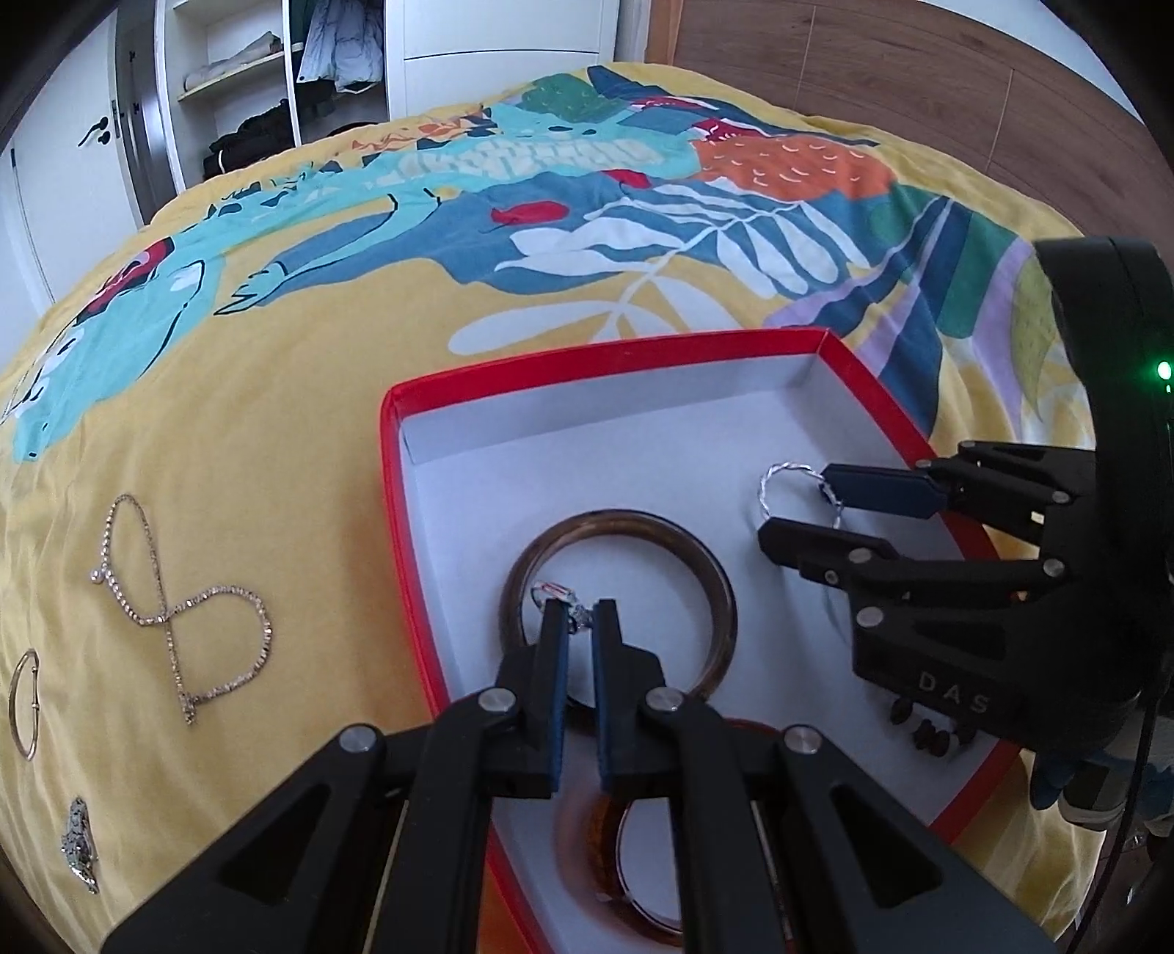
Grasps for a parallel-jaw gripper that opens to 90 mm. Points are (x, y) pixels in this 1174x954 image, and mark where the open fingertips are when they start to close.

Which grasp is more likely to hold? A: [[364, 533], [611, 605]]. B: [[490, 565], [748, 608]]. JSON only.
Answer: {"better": "B", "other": "blocked"}

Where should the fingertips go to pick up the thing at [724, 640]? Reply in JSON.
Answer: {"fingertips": [[496, 547], [756, 613]]}

